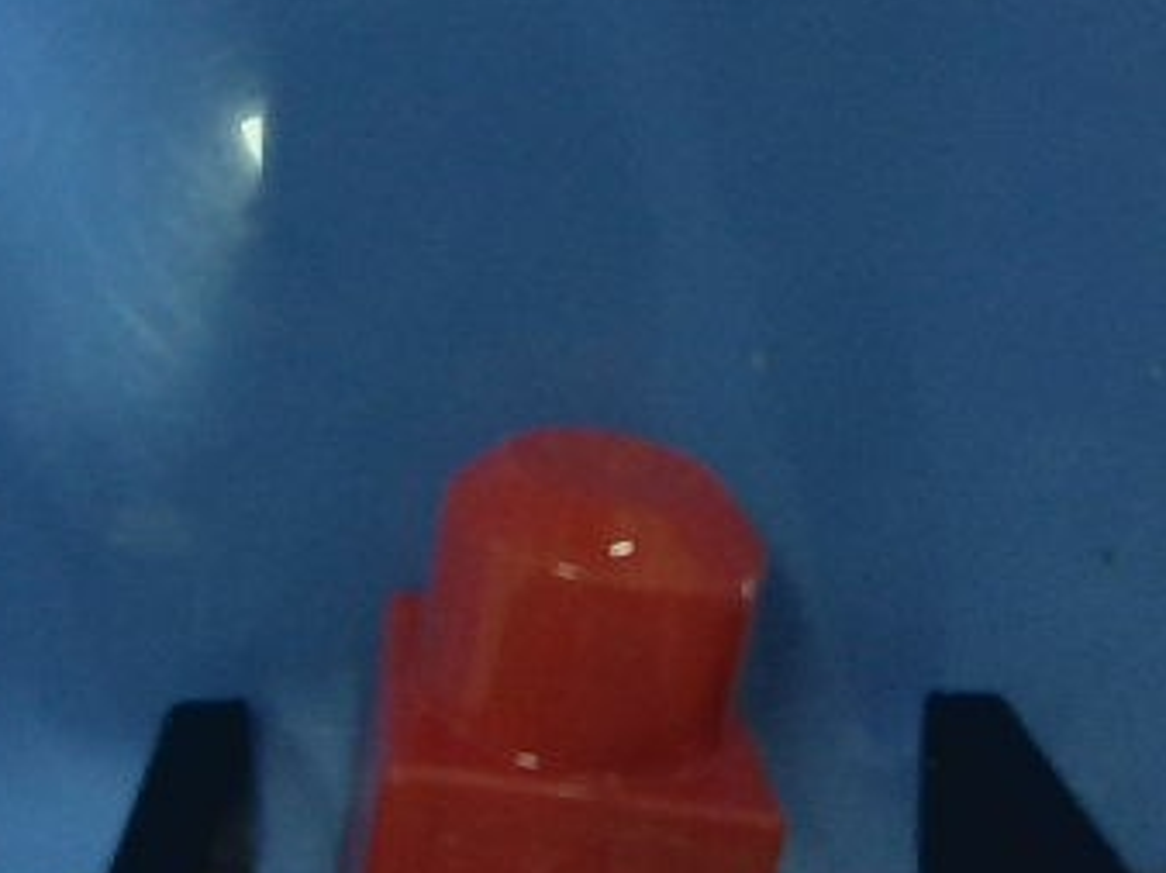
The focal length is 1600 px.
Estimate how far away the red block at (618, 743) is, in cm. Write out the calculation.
Real size ≈ 3.0 cm
Opposite edges: (380, 715), (761, 760)
Size in the image = √((761 - 380)² + (760 - 715)²) = 384 px
Distance from the camera = focal length × real size / size in the image = 1600 × 3.0 / 384 = 12.5 cm
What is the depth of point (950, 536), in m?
0.151
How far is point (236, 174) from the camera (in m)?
0.141
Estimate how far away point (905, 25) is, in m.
0.141
